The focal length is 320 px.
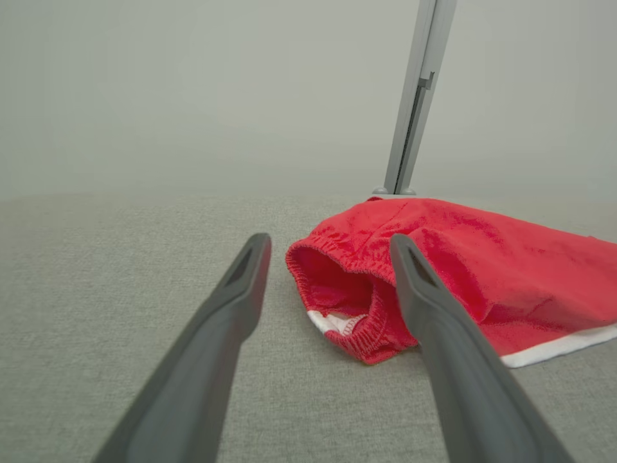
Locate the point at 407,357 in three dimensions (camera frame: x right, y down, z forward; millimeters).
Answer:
(66, 84, 209)

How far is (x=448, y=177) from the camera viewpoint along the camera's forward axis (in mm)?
733

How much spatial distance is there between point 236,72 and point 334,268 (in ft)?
1.724

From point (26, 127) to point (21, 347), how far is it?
25.97 inches

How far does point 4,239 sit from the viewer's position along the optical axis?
1.063ft

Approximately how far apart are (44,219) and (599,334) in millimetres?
532

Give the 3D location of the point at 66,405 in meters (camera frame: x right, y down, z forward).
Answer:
(-0.132, 0.095, 0.183)

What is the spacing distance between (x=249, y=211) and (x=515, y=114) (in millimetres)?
640

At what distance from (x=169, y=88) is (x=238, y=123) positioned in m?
0.141

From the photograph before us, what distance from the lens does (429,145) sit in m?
0.689

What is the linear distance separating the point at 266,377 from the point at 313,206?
0.235m

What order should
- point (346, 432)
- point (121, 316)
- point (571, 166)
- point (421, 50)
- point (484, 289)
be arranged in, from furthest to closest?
1. point (571, 166)
2. point (421, 50)
3. point (121, 316)
4. point (484, 289)
5. point (346, 432)

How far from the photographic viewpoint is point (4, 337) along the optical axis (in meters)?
0.220

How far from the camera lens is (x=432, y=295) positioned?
0.075 m

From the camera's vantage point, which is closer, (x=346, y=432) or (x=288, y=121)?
(x=346, y=432)

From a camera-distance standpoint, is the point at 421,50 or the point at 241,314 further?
the point at 421,50

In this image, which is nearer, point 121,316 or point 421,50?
point 121,316

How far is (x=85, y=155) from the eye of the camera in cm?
70.0

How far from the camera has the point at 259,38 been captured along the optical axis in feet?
1.889

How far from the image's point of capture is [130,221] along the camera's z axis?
352 millimetres

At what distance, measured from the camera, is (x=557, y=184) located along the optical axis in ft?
2.439

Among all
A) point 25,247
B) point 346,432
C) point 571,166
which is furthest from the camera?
point 571,166

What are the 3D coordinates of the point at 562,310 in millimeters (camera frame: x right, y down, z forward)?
(176, 56, 202)
